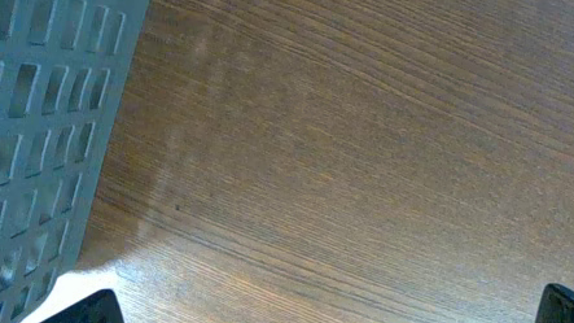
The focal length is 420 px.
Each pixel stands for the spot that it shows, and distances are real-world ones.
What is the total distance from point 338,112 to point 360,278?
5.08 inches

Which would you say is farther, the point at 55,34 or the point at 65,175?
the point at 65,175

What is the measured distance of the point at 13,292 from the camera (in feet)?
0.951

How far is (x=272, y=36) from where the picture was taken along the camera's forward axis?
312mm

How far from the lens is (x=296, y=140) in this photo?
319mm

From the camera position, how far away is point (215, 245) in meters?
0.342

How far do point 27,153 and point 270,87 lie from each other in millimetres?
157

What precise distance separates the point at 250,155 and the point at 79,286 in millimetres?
187

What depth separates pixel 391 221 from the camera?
312 millimetres

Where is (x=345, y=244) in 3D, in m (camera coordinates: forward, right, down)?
(0.321, 0.046, 0.064)

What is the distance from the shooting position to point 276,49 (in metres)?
0.313

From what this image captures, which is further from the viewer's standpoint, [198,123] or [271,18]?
[198,123]

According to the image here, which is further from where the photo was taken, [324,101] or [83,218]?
[83,218]

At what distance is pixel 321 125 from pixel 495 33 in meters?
0.140

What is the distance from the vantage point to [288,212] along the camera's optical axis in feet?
1.074

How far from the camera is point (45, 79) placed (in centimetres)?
24.5

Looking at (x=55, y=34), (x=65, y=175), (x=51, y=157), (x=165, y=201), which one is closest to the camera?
(x=55, y=34)

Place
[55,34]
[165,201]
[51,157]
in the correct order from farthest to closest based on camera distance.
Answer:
1. [165,201]
2. [51,157]
3. [55,34]

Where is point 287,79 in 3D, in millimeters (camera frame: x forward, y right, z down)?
(314, 1, -61)

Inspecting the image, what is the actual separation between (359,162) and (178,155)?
5.55 inches

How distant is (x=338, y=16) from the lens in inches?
11.85

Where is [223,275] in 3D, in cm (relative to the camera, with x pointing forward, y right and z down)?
(34.5, -5.0, 9.1)

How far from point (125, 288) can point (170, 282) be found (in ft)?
0.132
